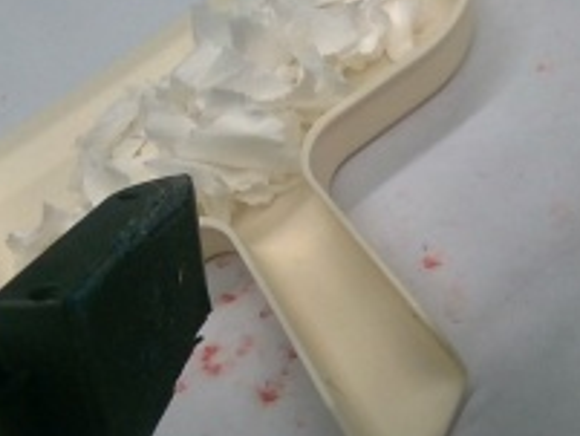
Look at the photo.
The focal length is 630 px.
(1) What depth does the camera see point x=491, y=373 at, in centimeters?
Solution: around 13.3 cm
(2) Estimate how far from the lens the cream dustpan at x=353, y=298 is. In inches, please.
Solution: around 6.2 in
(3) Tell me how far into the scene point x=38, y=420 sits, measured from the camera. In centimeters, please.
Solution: around 7.8 cm
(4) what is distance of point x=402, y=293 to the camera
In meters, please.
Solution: around 0.149 m
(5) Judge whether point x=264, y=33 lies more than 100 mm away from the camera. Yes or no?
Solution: yes
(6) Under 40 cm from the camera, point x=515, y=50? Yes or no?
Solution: yes
